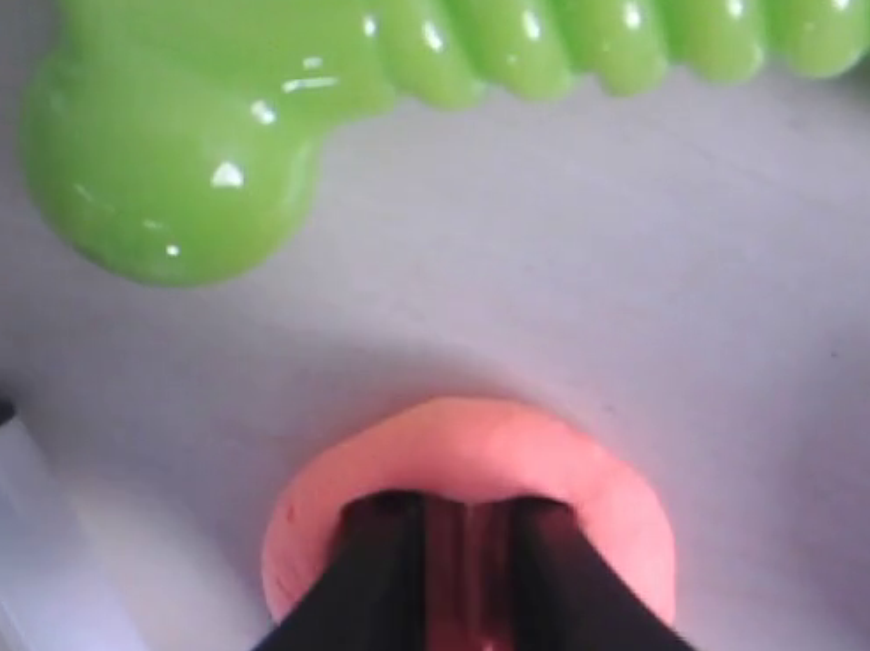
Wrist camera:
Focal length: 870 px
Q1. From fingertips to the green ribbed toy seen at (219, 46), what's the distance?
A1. 7.4 centimeters

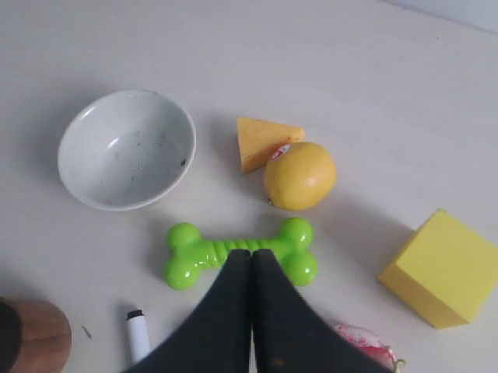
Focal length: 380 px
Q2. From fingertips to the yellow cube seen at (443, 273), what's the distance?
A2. 21.5 centimeters

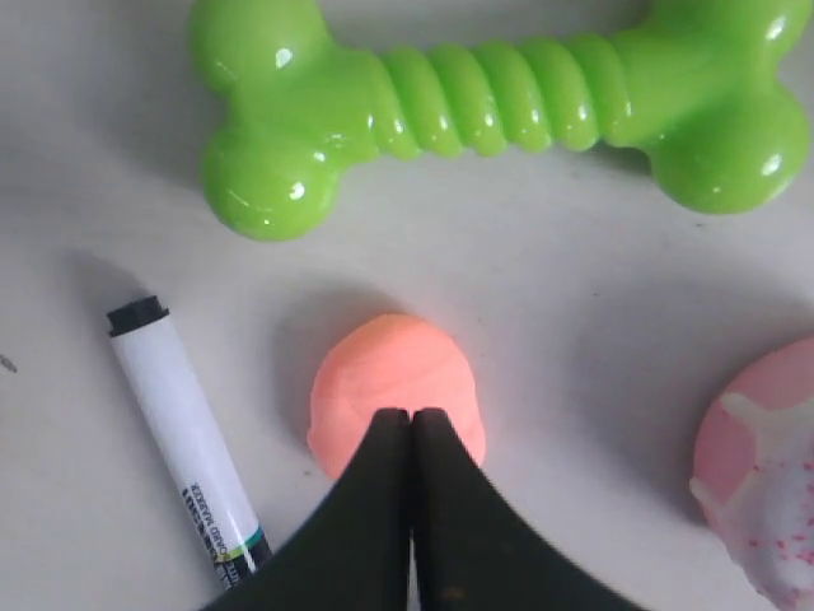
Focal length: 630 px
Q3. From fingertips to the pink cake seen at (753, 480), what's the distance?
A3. 7.8 centimeters

